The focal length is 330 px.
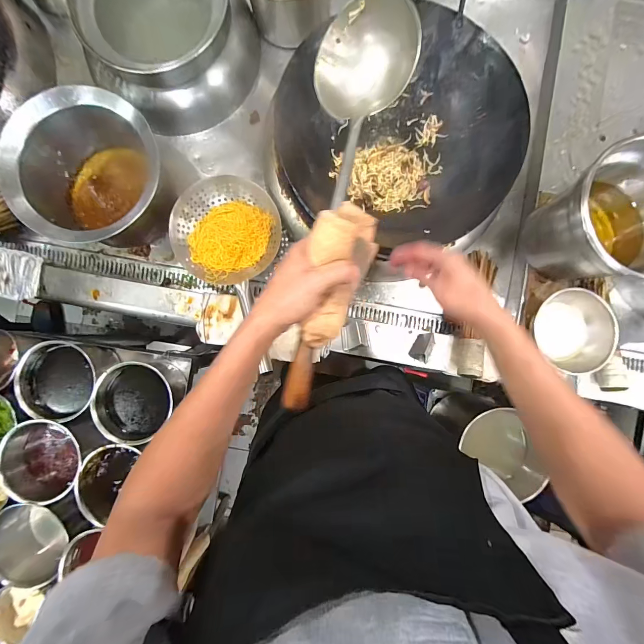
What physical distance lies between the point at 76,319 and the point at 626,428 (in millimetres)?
2322

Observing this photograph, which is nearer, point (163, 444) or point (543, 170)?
point (163, 444)

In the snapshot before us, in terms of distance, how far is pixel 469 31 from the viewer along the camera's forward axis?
1.993 feet

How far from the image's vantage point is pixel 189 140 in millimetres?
776

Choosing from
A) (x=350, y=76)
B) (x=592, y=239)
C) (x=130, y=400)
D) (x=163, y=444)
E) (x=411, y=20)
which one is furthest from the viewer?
(x=130, y=400)

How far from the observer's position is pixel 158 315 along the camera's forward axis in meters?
0.725

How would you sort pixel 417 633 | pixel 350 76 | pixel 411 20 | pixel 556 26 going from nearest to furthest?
1. pixel 417 633
2. pixel 411 20
3. pixel 350 76
4. pixel 556 26

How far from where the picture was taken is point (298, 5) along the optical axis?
0.719m

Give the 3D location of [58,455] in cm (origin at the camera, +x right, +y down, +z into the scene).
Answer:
(-54.3, 27.5, 65.3)

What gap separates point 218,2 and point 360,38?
499 mm

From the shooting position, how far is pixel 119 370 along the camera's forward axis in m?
0.639

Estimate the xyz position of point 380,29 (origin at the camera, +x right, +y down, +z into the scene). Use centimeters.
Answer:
(7.2, -36.4, 41.0)

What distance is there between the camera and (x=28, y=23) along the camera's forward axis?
0.727 metres

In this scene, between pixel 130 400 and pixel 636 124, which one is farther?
pixel 636 124

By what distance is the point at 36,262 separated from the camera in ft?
2.257

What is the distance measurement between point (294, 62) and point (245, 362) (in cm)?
52.7

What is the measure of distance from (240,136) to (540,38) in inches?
30.14

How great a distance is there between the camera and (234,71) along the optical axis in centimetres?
79.1

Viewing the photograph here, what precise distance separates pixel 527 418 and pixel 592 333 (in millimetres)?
426

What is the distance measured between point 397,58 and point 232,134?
20.60 inches

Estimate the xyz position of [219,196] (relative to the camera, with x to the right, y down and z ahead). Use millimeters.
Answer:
(-228, -278, 719)

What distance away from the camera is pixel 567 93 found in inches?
29.84

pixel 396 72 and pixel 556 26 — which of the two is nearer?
pixel 396 72
